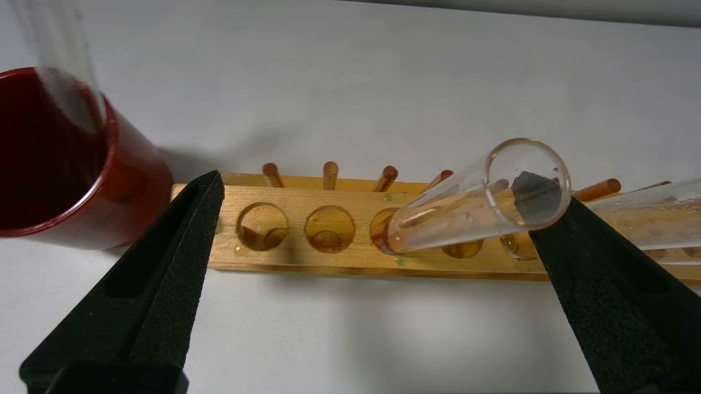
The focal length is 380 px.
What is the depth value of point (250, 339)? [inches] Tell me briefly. From the lens, point (250, 339) is about 9.3 inches away.
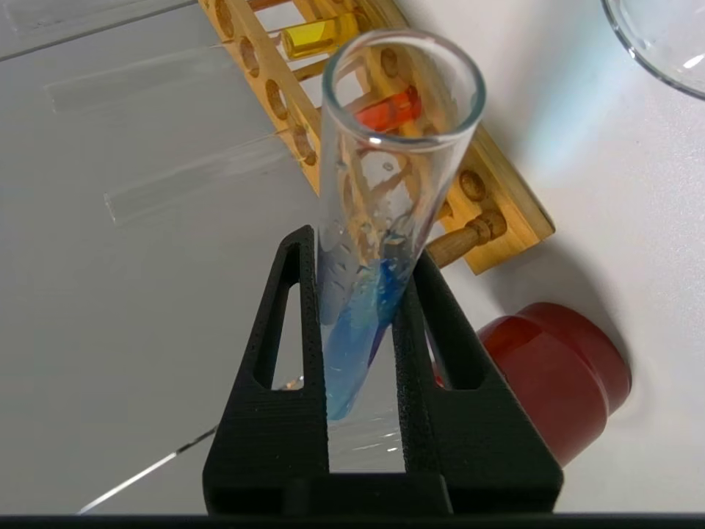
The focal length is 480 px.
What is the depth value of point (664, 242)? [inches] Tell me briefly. From the lens, point (664, 242) is about 8.1 inches away.
